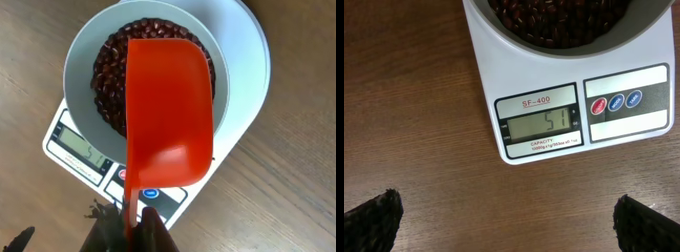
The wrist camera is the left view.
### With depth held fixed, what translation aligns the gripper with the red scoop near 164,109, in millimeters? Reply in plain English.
I'd say 9 mm right and 25 mm up.

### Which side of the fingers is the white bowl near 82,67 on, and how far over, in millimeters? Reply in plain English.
Maybe 43 mm left.

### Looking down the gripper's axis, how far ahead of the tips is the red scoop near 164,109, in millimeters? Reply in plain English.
20 mm along the approach axis.

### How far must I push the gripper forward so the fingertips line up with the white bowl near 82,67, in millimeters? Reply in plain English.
Estimated 180 mm.

